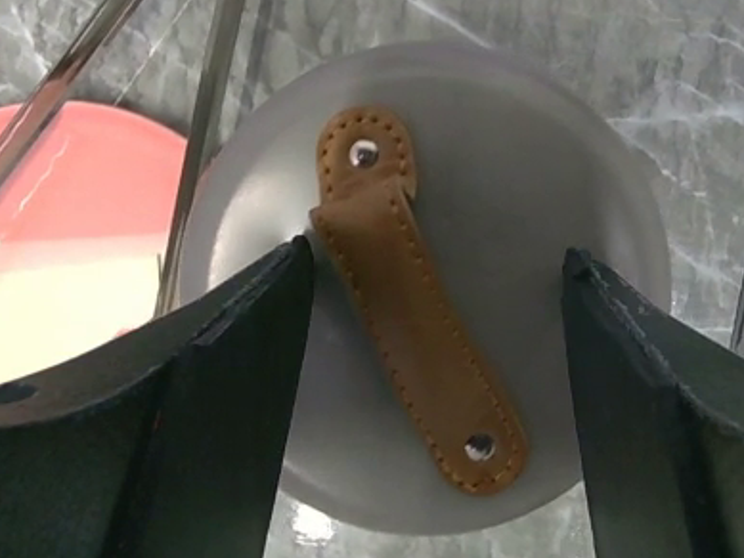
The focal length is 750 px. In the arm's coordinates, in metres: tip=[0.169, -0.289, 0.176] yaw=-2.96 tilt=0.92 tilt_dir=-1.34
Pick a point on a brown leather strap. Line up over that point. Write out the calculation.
Brown leather strap: pixel (458, 406)
Going straight down, the gripper lands at: (436, 261)
Error right in the image ≈ 0.005 m
Error up in the image ≈ -0.028 m
Image right, in the arm's axes = (cos(yaw), sin(yaw)) = (cos(-2.96), sin(-2.96)) = (-0.984, -0.181)
Image up, in the arm's axes = (-sin(yaw), cos(yaw)) = (0.181, -0.984)
Move = error right × image right + error up × image up = 0.005 × (-0.984, -0.181) + (-0.028) × (0.181, -0.984) = (-0.010, 0.027) m
Target = tip + move = (0.169, -0.289) + (-0.010, 0.027) = (0.159, -0.262) m
Length of the move = √((-0.010)² + 0.027²) = 0.029 m
Lined up before the move (within 0.02 m)? 0.029 ≥ 0.02, so no
